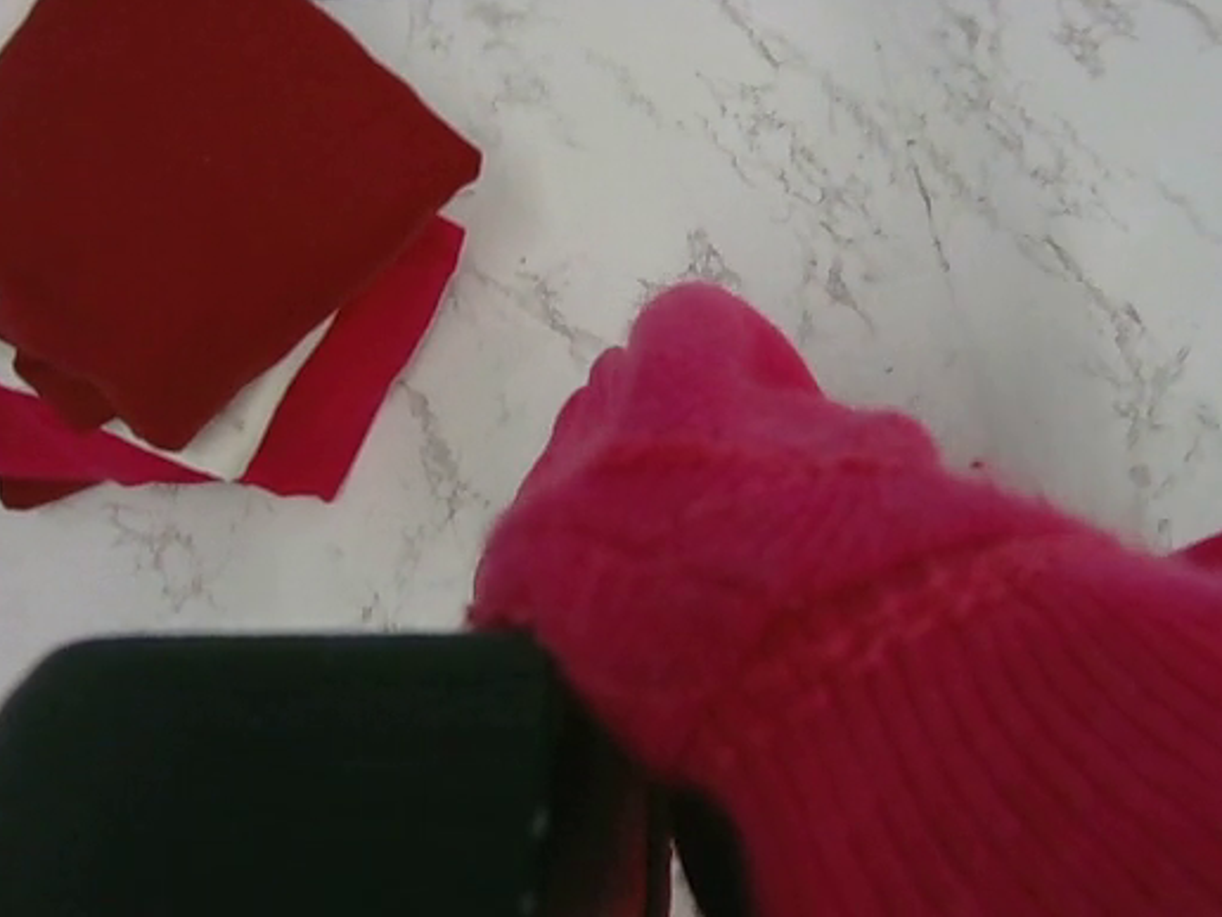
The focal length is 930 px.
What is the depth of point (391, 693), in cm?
3.2
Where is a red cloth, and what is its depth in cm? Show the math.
Position in the image: (185, 169)
Opposite edges: (5, 338), (320, 10)
Apparent size = sqrt((320 - 5)^2 + (338 - 10)^2) = 455 px
True size: about 20.4 cm
Depth = focal length * true size / apparent size = 930 * 20.4 / 455 = 41.7 cm
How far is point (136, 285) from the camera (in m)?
0.403
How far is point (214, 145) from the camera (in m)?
0.421
